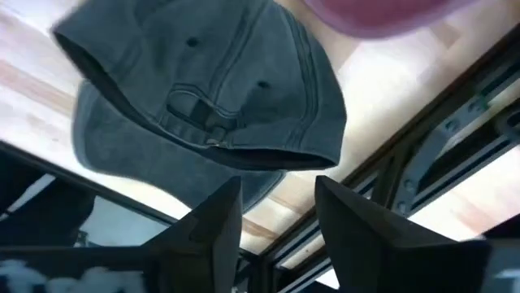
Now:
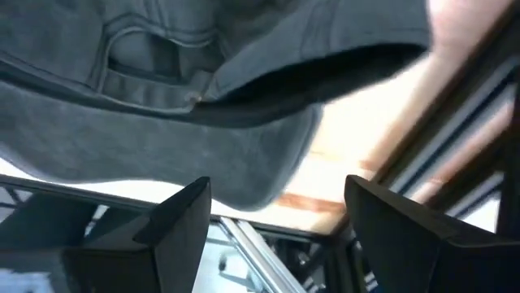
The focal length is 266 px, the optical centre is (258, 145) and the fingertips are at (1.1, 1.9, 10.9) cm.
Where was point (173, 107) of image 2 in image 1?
[195, 143]
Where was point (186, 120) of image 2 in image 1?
[199, 152]
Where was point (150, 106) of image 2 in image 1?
[181, 138]
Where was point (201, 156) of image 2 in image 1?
[196, 176]
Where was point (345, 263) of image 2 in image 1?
[266, 277]
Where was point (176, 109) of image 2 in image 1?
[197, 145]
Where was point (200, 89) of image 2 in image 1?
[219, 139]
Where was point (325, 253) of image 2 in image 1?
[251, 269]
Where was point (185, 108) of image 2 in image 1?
[203, 146]
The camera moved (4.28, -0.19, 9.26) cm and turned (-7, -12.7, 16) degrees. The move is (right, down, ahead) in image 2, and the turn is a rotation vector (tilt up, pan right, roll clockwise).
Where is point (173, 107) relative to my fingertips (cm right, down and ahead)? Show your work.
Same point in image 1: (195, 143)
Lens distortion: small
Corrected for the turn = (195, 143) rotated by (7, 12.7, -16) degrees = (252, 120)
Shift in x = 252 - 173 = 79 px
Pixels from centre = 252 - 258 = -6 px
Depth = (focal length × move right - pixels from centre × move ahead) / shift = (266 × 4.28 - (-6) × 9.26) / 79 = (1138.48 - (-55.56)) / 79 = 1194.04 / 79 = 15.1 cm
Right of the camera = (x - centre x) × depth / focal length = (173 - 258) × 15.1 / 266 = -4.8 cm
Down from the camera = (y - centre y) × depth / focal length = (107 - 145) × 15.1 / 266 = -2.2 cm
Offset = (right, down, depth) - fingertips = (-4.8, -2.2, 15.1) - (1.1, 1.9, 10.9) = (-5.9, -4.1, 4.2) cm
Would closing now pinch that exact spot? no
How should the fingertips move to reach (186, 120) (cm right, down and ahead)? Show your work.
Same point in image 1: (199, 152)
Lens distortion: small
Corrected for the turn = (199, 152) rotated by (7, 12.7, -16) degrees = (258, 128)
Shift in x = 258 - 186 = 72 px
Pixels from centre = 258 - 258 = 0 px
Depth = (focal length × move right - pixels from centre × move ahead) / shift = (266 × 4.28 - 0 × 9.26) / 72 = (1138.48 - 0) / 72 = 1138.48 / 72 = 15.8 cm
Right of the camera = (x - centre x) × depth / focal length = (186 - 258) × 15.8 / 266 = -4.3 cm
Down from the camera = (y - centre y) × depth / focal length = (120 - 145) × 15.8 / 266 = -1.5 cm
Offset = (right, down, depth) - fingertips = (-4.3, -1.5, 15.8) - (1.1, 1.9, 10.9) = (-5.4, -3.4, 4.9) cm
Would closing now pinch that exact spot? no
